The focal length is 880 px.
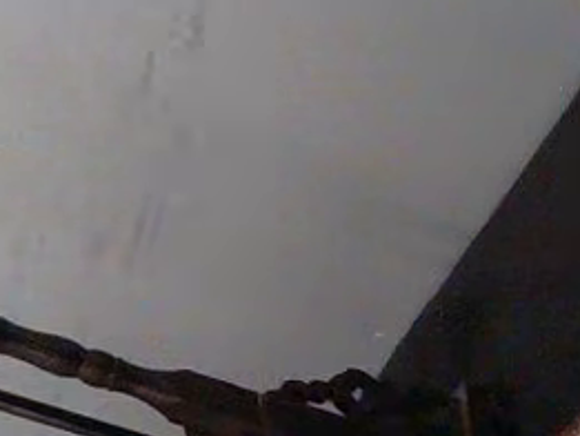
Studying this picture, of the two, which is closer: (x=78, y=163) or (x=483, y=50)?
(x=483, y=50)

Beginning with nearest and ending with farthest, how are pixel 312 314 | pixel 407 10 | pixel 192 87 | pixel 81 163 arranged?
pixel 407 10, pixel 192 87, pixel 81 163, pixel 312 314

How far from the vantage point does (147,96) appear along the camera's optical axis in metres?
0.41

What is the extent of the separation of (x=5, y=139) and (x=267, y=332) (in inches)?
7.15

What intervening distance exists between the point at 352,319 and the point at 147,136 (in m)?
0.16

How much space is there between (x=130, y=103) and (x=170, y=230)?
0.08m

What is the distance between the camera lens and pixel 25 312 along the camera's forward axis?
50.9cm

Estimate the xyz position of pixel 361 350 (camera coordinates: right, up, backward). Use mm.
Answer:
(41, -78, -509)

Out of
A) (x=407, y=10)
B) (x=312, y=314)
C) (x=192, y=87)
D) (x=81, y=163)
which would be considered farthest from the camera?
(x=312, y=314)

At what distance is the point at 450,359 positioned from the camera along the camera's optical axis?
1.407ft

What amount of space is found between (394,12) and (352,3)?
0.02m

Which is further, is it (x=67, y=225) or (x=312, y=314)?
(x=312, y=314)

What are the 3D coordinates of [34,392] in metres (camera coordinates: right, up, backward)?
(-0.165, -0.113, -0.557)

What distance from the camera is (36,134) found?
0.43 m

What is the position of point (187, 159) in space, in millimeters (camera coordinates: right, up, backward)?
(-51, 29, -433)

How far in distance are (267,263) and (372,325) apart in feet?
0.24

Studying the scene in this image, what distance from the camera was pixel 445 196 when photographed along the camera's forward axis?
43.7cm

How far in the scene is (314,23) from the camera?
0.38 m

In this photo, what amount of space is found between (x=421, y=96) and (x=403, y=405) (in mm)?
146

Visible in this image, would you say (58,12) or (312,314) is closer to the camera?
(58,12)

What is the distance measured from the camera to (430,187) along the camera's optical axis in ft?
1.42

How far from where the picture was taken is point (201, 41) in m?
0.39

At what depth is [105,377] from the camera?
0.29 metres
